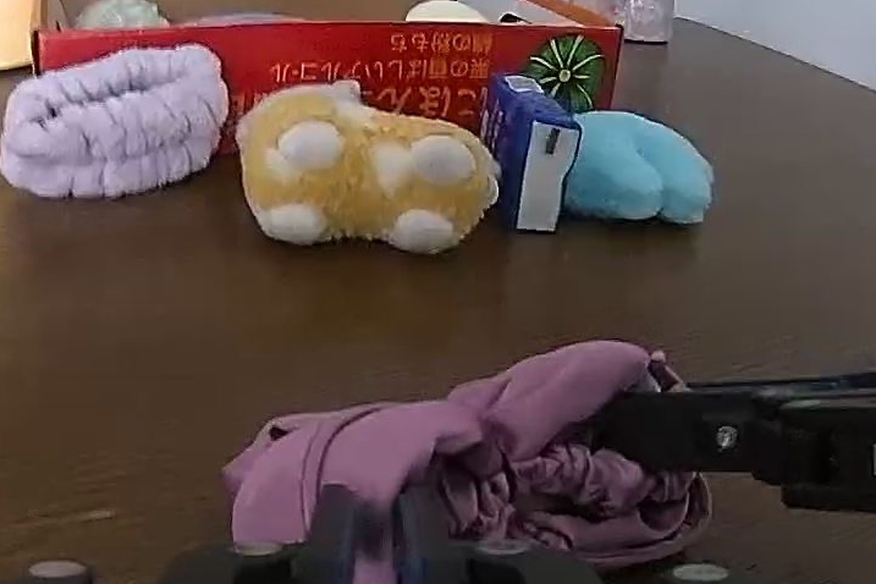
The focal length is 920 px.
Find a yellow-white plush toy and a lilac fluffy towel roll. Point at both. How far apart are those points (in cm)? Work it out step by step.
Yellow-white plush toy: at (331, 166), depth ≈ 35.2 cm
Lilac fluffy towel roll: at (128, 122), depth ≈ 38.4 cm
Difference in the image plane ≈ 9.4 cm
Depth difference = 38.4 - 35.2 = 3.2 cm
Distance = sqrt(difference in the image plane^2 + depth difference^2) = sqrt(9.4^2 + 3.2^2) = 9.9 cm
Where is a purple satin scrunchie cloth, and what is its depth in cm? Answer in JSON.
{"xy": [508, 453], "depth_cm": 16.4}
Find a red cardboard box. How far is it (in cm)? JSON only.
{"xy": [345, 28], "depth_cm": 45.2}
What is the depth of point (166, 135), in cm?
39.5
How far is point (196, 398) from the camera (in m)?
0.28
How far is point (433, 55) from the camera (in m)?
0.48
